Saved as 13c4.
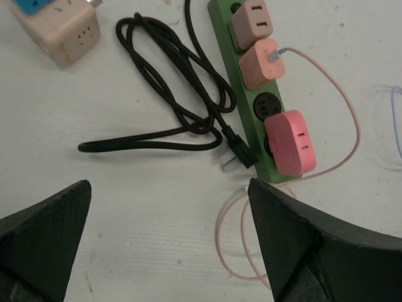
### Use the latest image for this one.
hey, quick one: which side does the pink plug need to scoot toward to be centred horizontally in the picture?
left

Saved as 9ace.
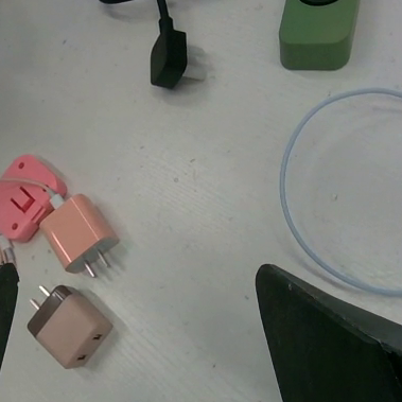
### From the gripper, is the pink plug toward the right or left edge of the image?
left

